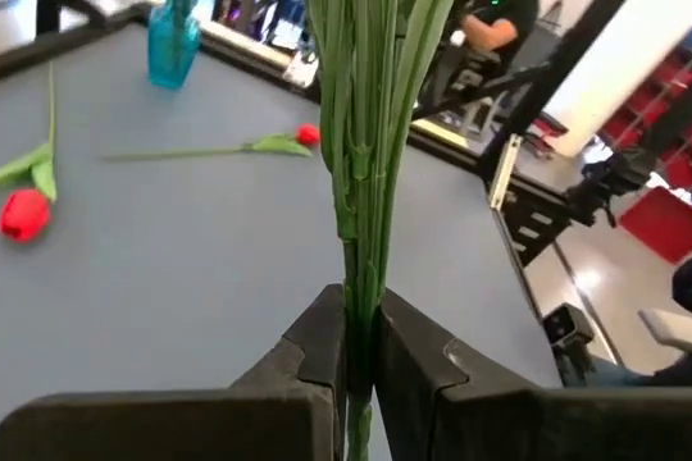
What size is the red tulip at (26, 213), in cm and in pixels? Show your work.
Actual size ≈ 4.4 cm
Opposite edges: (14, 238), (38, 190)
Apparent size = √((38 − 14)² + (238 − 190)²) = 54 px
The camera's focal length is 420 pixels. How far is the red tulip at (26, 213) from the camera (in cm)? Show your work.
Distance from the camera = focal length × actual size ÷ apparent size = 420 × 4.4 ÷ 54 = 34.2 cm
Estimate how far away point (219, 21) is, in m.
2.43
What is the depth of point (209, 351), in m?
0.34
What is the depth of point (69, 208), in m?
0.39
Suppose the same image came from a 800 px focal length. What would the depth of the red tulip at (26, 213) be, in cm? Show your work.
Distance from the camera = focal length × actual size ÷ apparent size = 800 × 4.4 ÷ 54 = 65.2 cm
